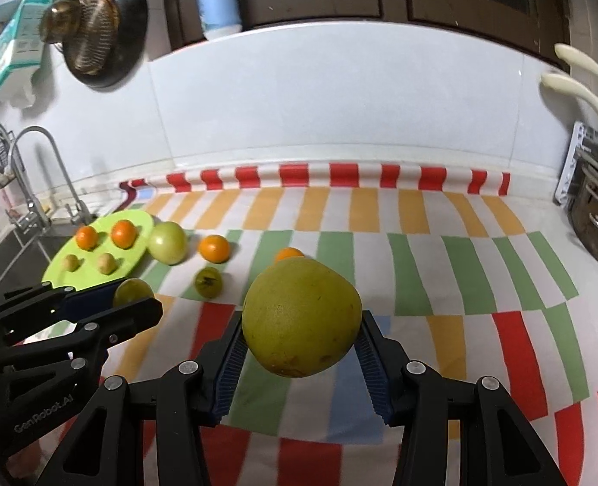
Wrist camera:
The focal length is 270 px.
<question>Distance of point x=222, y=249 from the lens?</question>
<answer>278 mm from the camera.</answer>
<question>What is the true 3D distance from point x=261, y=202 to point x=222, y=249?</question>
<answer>Roughly 122 mm in a straight line.</answer>
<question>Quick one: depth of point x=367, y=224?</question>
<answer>Roughly 315 mm from the viewpoint.</answer>
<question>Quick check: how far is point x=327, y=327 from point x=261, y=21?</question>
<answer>My estimate is 451 mm.</answer>
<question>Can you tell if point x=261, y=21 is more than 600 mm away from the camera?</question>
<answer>nope</answer>
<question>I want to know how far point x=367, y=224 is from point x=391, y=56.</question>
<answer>They're about 232 mm apart.</answer>
